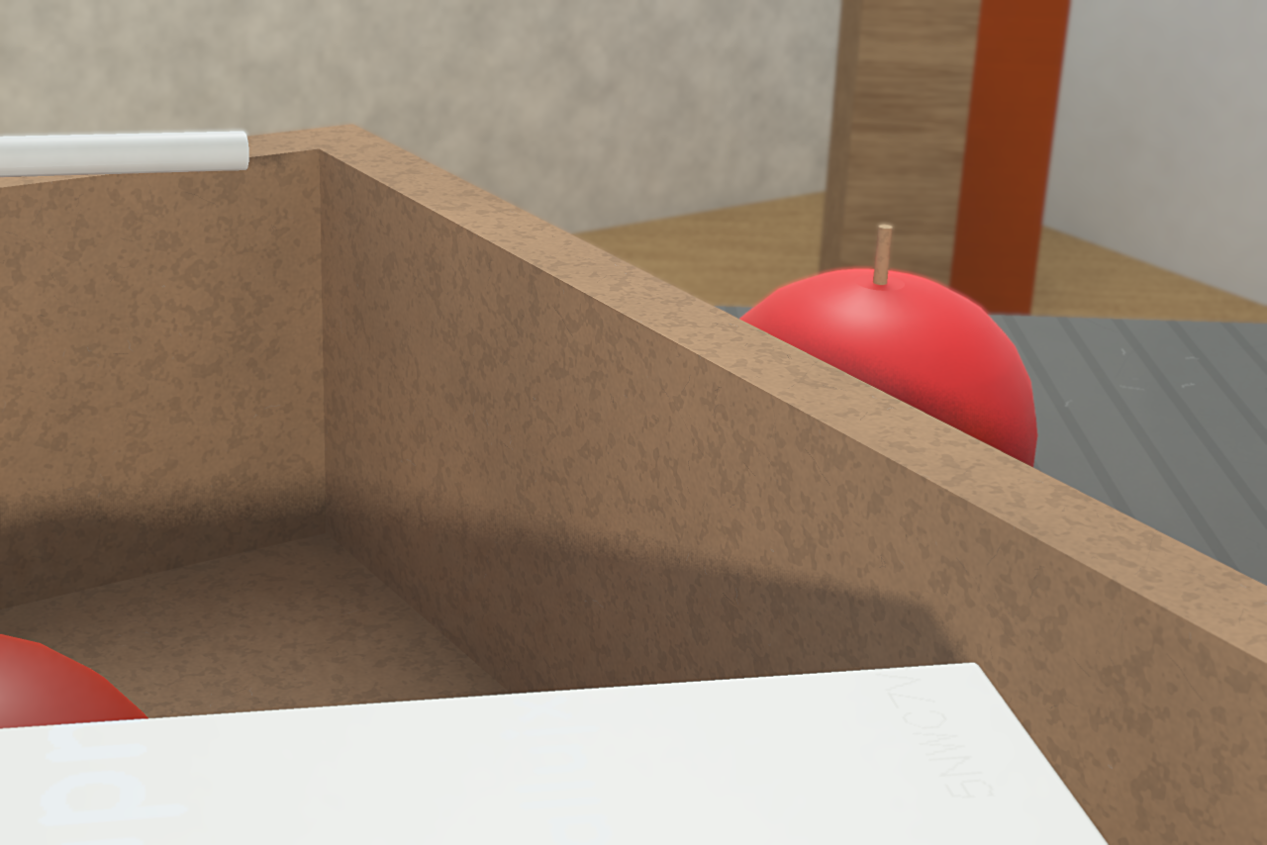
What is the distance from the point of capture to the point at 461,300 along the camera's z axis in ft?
0.98

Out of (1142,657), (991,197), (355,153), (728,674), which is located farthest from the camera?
(991,197)

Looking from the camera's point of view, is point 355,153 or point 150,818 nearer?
point 150,818

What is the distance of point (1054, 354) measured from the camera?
1.550 ft

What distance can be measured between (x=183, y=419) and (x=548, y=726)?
17.8cm

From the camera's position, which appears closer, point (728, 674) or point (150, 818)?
point (150, 818)

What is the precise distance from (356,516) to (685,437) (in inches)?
4.24

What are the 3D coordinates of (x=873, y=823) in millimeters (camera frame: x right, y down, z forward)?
(20, 33, 163)

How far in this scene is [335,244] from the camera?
33.4 centimetres

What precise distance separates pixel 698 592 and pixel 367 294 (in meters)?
0.10

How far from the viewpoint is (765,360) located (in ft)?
0.82

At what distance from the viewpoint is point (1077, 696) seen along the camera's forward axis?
0.20m

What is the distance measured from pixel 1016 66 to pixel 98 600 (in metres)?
2.68

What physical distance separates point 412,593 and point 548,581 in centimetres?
4.8

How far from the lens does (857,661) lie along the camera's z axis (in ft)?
0.77

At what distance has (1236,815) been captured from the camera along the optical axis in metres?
0.19

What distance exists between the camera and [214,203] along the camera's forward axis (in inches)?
12.80

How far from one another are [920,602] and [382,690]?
0.12m

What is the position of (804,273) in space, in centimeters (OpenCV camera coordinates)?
(30.0, -26.2, 347.0)

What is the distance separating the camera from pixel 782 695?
18.1 cm

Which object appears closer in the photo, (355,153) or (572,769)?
(572,769)

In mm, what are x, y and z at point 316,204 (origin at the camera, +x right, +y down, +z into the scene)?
(-54, -37, 336)

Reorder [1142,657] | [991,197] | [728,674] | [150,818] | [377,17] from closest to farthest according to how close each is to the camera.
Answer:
1. [150,818]
2. [1142,657]
3. [728,674]
4. [991,197]
5. [377,17]
